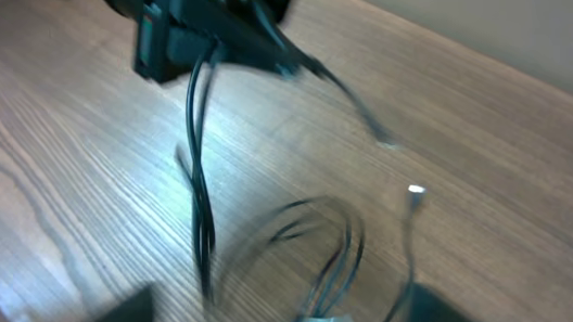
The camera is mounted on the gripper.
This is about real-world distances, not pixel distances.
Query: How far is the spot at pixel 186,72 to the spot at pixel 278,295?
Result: 0.280 m.
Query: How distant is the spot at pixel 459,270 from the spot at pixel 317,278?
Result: 0.167 m.
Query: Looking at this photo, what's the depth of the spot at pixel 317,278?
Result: 0.412 m.
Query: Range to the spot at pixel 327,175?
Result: 0.479 m.
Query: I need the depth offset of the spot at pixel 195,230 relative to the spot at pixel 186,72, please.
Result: 0.211 m.
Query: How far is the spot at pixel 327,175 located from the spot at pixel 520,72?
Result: 0.356 m.
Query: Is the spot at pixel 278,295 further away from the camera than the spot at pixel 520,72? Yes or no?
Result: No.
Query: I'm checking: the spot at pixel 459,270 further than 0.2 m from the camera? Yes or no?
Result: Yes.
